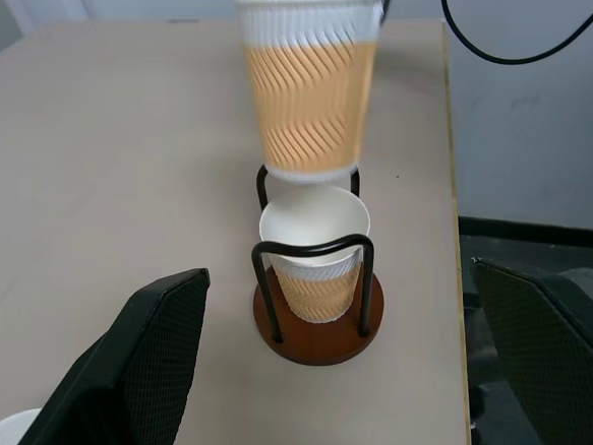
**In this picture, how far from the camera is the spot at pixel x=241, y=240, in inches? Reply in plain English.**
From where the picture was taken, the spot at pixel x=241, y=240 is about 14.1 in away.

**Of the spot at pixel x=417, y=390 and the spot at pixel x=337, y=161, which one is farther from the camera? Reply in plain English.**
Of the spot at pixel x=337, y=161 and the spot at pixel x=417, y=390, the one farther from the camera is the spot at pixel x=417, y=390.

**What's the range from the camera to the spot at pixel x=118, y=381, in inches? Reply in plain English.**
The image puts the spot at pixel x=118, y=381 at a depth of 2.3 in.

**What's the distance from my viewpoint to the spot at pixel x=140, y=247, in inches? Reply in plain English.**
Measured from the camera, the spot at pixel x=140, y=247 is 14.3 in away.

